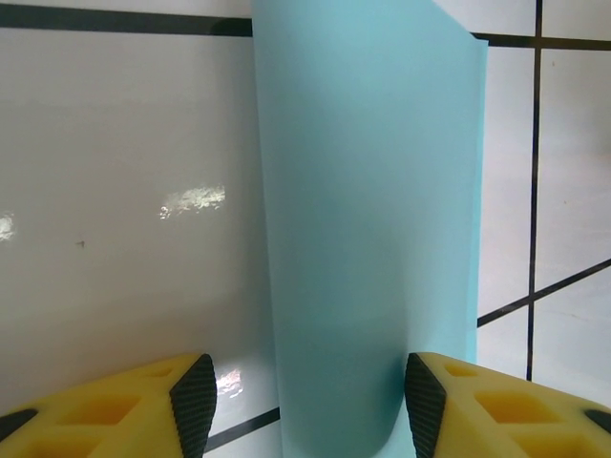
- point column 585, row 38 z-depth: 15.0 cm
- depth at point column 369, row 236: 10.6 cm
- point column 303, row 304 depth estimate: 9.9 cm
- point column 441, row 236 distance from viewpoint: 12.3 cm
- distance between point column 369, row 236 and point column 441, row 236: 3.1 cm
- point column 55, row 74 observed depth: 7.0 cm
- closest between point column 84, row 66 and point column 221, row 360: point column 84, row 66
